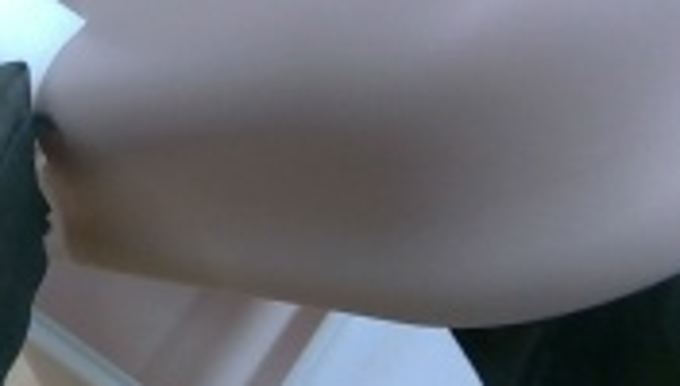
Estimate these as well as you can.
What's the straight distance from the surface at [508, 229] over to the surface at [573, 175]? Answer in a sentence.
=> The surface at [573, 175] lies at a distance from the surface at [508, 229] of about 0.007 metres.
depth from camera for the surface at [573, 175]
Answer in a sentence.
=> The camera depth at the surface at [573, 175] is 0.077 metres.
Distance, the surface at [330, 94] to the surface at [318, 191]? Answer in a sentence.
=> The distance separating the surface at [330, 94] and the surface at [318, 191] is roughly 0.011 metres.
From the camera, how far is the surface at [253, 229]? Answer in a sentence.
=> Relative to the camera, the surface at [253, 229] sits at a depth of 0.092 metres.
From this vantage point, how far off is the surface at [322, 295]? Answer in a sentence.
=> The distance between the lens and the surface at [322, 295] is 0.093 metres.
Determine the distance from the surface at [654, 129] to the surface at [253, 229]. Answer in a sentence.
=> A string stretched from the surface at [654, 129] to the surface at [253, 229] would measure 0.040 metres.
Estimate the camera's range to the surface at [318, 191]. Answer in a sentence.
=> The z-distance from the camera to the surface at [318, 191] is 0.084 metres.
Give me the depth of the surface at [654, 129]. Answer in a sentence.
=> Measured from the camera, the surface at [654, 129] is 0.077 metres away.
